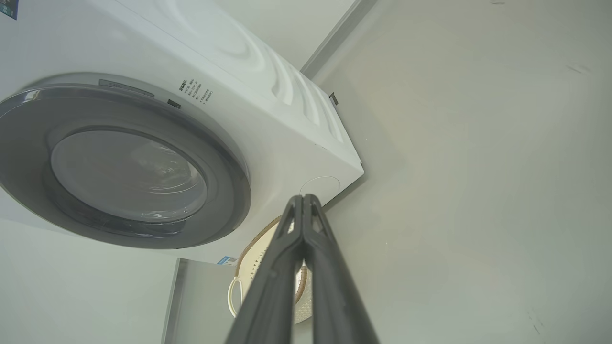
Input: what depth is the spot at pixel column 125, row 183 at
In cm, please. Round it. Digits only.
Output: 53
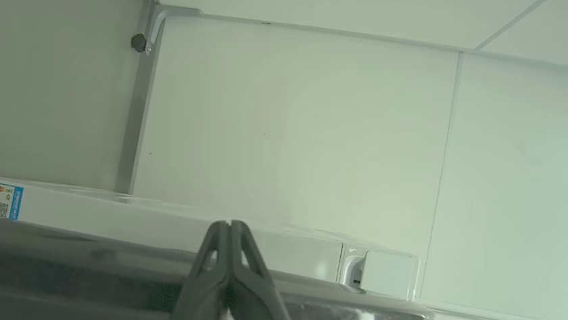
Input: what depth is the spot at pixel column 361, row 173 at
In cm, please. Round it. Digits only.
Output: 112
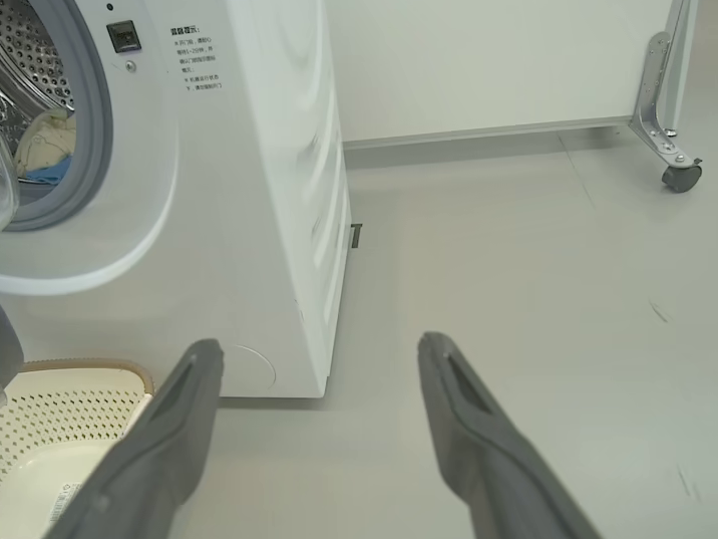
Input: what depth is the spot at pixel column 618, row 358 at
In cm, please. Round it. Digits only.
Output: 65
